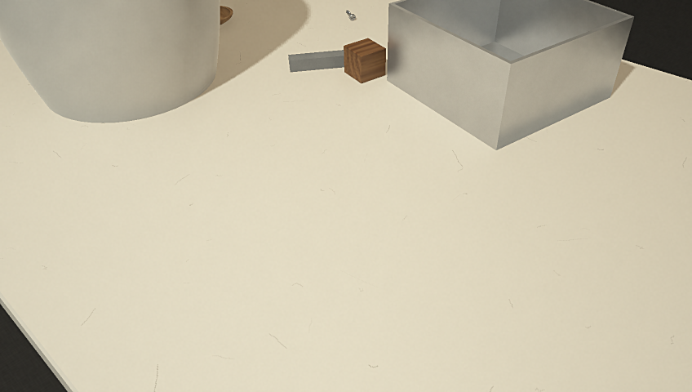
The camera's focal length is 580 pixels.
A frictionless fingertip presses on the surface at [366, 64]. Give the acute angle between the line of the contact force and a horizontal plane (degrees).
0
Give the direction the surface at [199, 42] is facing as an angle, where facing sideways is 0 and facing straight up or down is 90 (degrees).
9
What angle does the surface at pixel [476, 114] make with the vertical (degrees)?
0
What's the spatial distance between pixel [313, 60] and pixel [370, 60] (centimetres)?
6.4
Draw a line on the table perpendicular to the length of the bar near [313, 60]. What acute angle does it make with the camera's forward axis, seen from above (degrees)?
9
